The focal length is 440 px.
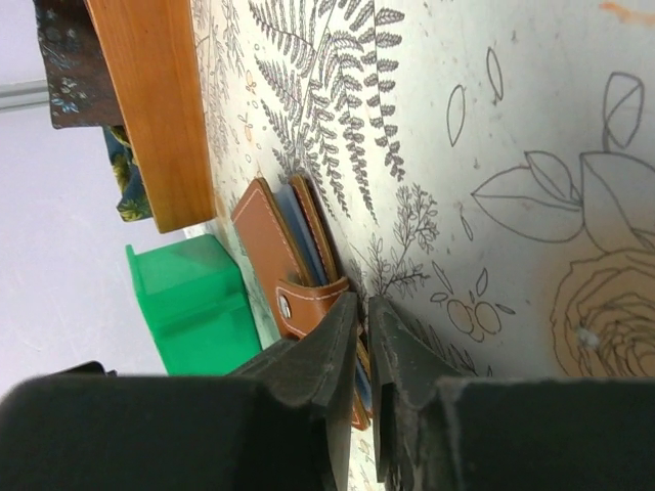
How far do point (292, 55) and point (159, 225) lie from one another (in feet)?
0.846

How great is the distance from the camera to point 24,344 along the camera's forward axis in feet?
2.272

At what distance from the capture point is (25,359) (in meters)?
0.689

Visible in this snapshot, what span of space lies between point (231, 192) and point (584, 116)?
0.268 metres

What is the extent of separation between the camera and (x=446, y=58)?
0.087 m

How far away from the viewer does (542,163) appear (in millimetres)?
73

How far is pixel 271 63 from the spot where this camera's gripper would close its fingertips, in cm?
9.8

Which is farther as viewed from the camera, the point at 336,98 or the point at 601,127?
the point at 336,98

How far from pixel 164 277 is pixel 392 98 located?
316 millimetres

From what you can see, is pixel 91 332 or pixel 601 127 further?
pixel 91 332

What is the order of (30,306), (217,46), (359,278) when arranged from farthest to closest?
(30,306), (217,46), (359,278)

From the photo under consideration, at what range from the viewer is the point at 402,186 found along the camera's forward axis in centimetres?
11.6

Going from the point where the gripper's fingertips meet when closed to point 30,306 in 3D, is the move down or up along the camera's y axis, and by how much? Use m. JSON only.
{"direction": "down", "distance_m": 0.072}

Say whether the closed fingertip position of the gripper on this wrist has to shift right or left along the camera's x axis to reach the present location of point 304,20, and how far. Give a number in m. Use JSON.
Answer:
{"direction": "left", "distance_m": 0.019}

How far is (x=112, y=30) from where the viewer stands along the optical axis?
0.800ft

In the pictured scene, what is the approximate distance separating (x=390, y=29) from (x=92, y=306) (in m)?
0.754

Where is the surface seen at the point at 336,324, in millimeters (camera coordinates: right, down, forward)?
(3, 21, 117)

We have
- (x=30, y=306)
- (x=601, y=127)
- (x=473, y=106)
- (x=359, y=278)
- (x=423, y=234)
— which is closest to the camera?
(x=601, y=127)

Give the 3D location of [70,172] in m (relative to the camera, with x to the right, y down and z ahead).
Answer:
(-0.413, -0.118, 0.749)

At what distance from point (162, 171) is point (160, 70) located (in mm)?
81

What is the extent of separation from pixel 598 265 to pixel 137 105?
283 mm

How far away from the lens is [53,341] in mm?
706

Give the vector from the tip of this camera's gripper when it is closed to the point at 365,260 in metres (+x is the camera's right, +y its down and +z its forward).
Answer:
(0.001, -0.015, 0.002)

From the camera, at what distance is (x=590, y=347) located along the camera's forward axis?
76 mm

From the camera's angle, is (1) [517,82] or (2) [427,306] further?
(2) [427,306]

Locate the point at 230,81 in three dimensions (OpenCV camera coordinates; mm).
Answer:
(-48, -83, 228)

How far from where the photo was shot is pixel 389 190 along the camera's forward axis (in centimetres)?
12.2
